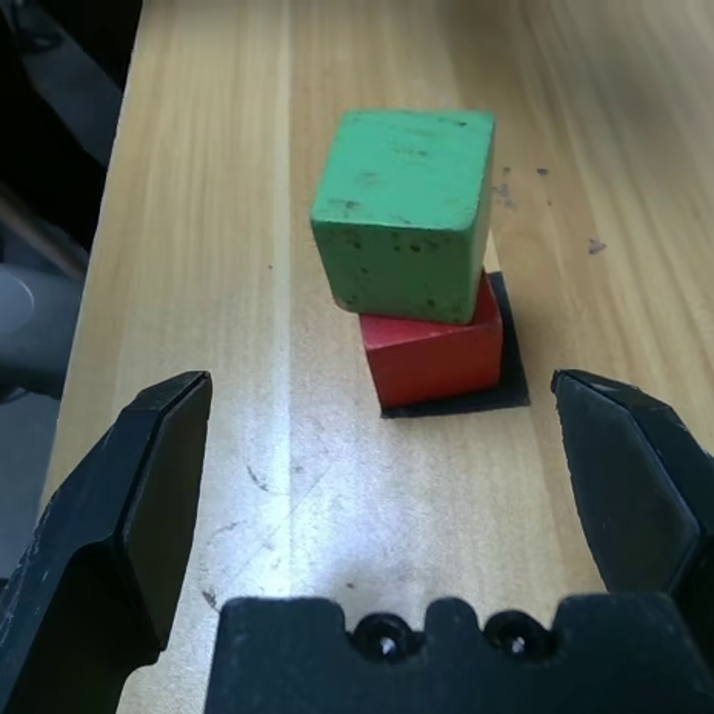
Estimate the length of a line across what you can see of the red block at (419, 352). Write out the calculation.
Physical size ≈ 3.8 cm
Endpoints: (371, 369), (502, 325)
Apparent size = √((502 - 371)² + (369 - 325)²) = 138 px
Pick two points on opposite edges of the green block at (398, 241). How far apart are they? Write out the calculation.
Physical size ≈ 5.1 cm
Endpoints: (394, 314), (406, 112)
Apparent size = √((406 - 394)² + (314 - 112)²) = 202 px
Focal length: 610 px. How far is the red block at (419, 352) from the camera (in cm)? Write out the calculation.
Depth = focal length × physical size / apparent size = 610 × 3.8 / 138 = 16.8 cm
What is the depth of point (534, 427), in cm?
18.4
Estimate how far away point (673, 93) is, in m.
0.24
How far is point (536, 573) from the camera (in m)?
0.16
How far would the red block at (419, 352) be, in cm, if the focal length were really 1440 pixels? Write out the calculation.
Depth = focal length × physical size / apparent size = 1440 × 3.8 / 138 = 39.7 cm
